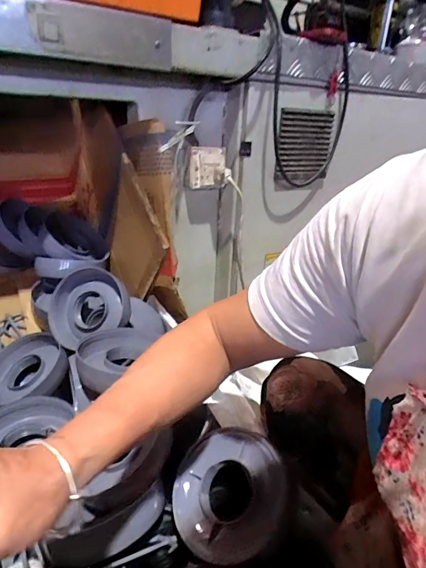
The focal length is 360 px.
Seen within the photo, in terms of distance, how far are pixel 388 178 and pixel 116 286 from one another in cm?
55.1

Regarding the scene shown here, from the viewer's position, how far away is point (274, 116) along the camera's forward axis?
0.778m

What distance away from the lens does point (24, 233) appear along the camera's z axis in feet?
2.682

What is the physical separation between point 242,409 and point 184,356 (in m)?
0.264

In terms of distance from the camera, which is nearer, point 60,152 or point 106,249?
point 106,249

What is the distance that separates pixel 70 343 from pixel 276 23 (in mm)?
718

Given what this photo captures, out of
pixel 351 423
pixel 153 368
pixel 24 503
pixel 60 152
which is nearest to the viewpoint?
pixel 24 503

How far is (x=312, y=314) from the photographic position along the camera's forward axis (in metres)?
0.298

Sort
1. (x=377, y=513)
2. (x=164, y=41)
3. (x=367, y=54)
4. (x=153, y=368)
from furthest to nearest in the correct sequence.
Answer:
1. (x=367, y=54)
2. (x=164, y=41)
3. (x=377, y=513)
4. (x=153, y=368)

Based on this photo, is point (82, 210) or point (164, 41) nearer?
point (164, 41)

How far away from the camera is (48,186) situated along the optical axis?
1.020 metres

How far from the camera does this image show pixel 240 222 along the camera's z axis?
838 millimetres

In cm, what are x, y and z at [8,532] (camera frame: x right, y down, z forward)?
(-11.5, 13.9, 20.5)

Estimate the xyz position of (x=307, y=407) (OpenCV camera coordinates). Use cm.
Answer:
(11.5, 15.0, 44.4)

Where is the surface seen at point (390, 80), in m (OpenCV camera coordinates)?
(0.428, -0.490, 0.877)

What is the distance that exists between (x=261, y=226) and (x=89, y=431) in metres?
0.681

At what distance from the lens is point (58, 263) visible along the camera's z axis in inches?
30.93

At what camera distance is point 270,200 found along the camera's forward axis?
0.870 meters

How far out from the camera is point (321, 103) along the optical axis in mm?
825

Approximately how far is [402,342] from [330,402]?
22.7cm

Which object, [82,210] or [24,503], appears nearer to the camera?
[24,503]

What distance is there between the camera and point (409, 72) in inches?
34.82

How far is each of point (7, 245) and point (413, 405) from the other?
0.838 m
